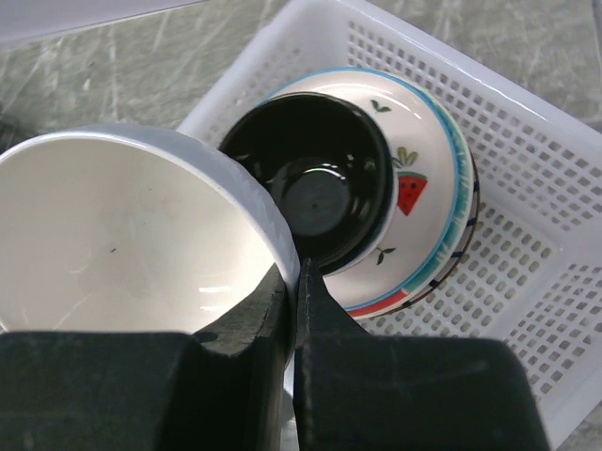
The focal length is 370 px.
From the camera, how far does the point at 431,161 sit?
0.284m

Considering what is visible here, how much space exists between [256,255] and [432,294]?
22.9cm

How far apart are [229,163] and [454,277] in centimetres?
27.7

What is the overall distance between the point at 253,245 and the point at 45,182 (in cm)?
8.2

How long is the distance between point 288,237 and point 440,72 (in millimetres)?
226

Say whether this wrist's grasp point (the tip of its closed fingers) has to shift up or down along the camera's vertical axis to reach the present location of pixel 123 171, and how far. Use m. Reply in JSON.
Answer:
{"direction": "up", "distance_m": 0.040}

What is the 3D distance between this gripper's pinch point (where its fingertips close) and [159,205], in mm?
71

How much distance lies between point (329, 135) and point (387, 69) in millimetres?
131

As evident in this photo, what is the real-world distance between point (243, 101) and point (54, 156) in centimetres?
22.6

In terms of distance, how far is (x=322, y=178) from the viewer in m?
0.257

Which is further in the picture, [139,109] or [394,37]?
[139,109]

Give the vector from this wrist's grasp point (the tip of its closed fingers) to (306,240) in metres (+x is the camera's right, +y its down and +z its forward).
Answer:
(0.004, -0.007, 0.103)

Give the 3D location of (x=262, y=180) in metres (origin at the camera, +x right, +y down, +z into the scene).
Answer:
(-0.031, -0.030, 0.256)

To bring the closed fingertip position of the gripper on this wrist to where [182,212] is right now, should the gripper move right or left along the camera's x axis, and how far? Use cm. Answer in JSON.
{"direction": "left", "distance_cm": 5.3}

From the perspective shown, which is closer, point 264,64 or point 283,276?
point 283,276

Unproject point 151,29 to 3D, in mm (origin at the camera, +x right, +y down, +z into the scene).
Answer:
(-211, -262, 493)

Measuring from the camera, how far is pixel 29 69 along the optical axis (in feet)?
1.778

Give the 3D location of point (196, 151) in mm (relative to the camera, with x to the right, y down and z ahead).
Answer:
(-35, -22, 114)

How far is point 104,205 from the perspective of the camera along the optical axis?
16.0cm

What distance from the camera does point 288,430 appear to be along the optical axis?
13.89 inches

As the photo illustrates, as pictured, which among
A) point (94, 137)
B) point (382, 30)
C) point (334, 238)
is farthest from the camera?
point (382, 30)

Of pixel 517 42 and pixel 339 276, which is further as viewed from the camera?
pixel 517 42

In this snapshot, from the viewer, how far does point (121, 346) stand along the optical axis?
0.034 m

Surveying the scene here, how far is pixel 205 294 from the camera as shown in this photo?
0.583 ft

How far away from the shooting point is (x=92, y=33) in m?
0.521

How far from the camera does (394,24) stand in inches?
11.28

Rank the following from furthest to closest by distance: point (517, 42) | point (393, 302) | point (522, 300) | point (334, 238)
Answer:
point (517, 42), point (522, 300), point (393, 302), point (334, 238)
